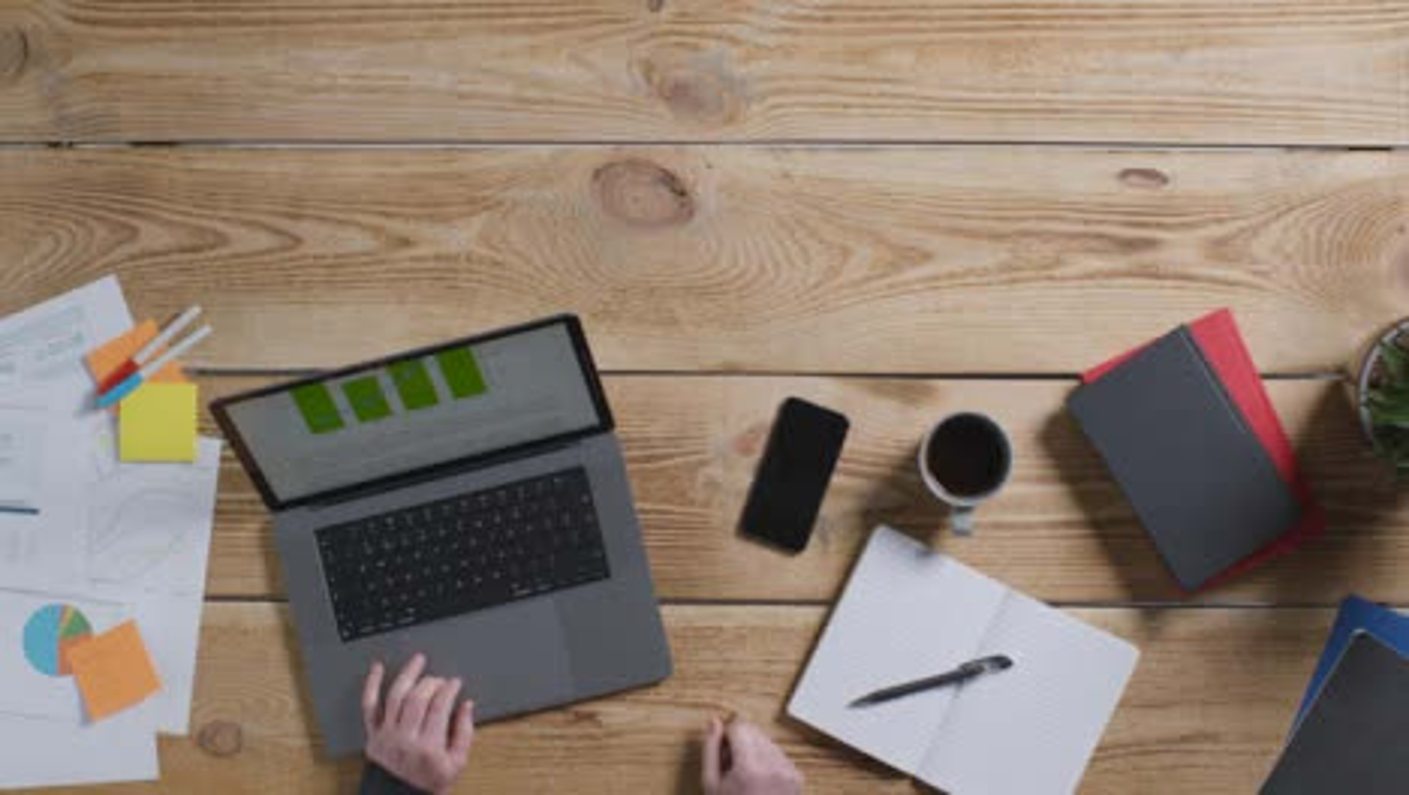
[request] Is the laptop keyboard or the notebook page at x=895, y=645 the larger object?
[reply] laptop keyboard
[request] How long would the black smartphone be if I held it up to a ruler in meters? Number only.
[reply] 0.14
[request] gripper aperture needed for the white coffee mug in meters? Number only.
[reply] 0.09
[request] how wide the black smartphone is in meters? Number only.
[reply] 0.07
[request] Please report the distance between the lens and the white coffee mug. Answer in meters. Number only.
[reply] 1.75
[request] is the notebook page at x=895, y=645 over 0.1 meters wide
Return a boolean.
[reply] True
